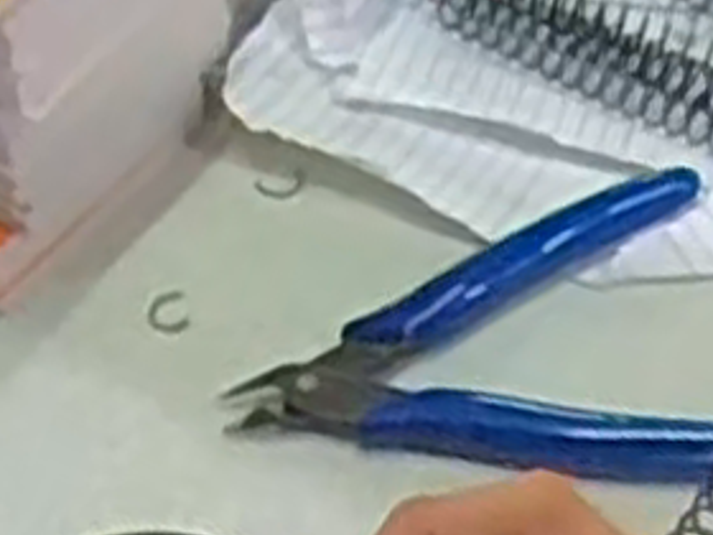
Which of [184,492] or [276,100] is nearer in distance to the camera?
[184,492]

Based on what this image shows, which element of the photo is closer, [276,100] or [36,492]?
[36,492]

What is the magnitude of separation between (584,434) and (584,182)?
0.081m

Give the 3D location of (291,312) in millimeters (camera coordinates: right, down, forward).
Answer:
(-15, 11, 421)

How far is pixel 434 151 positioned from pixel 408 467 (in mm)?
95

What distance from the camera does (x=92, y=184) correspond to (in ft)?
1.396

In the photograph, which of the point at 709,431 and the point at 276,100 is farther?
the point at 276,100

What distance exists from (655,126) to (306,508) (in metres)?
0.142

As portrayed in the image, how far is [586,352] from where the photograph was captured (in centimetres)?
40.3

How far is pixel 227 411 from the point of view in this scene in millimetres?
400

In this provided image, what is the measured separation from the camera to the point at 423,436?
0.388m

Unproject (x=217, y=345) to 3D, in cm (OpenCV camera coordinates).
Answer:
(-3.2, 1.8, 41.3)

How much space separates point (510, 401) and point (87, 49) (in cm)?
12.1

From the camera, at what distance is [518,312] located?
41.1cm

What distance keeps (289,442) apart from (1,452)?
63mm

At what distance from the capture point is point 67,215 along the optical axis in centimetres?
42.2

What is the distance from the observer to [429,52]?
1.549 ft

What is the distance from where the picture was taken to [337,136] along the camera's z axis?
1.496ft

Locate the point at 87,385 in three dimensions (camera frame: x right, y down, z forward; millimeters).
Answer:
(-60, 27, 410)

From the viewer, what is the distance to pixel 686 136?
450mm

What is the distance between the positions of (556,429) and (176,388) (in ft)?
0.285
